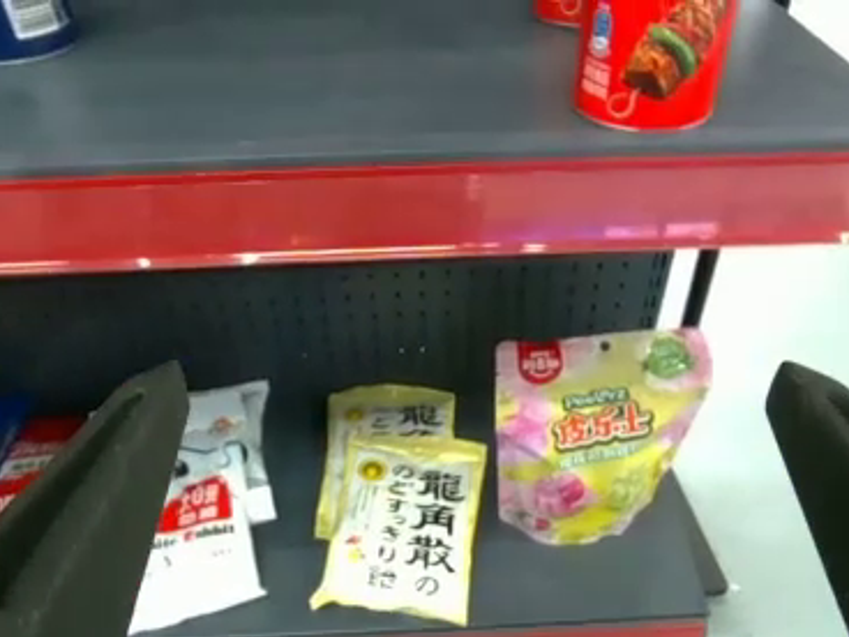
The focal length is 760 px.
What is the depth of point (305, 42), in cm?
43.5
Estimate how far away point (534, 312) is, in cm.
77.3
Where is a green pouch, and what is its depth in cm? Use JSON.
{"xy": [605, 439], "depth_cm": 62.3}
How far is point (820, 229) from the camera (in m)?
0.345
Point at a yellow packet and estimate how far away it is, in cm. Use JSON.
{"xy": [418, 520], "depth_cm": 67.7}
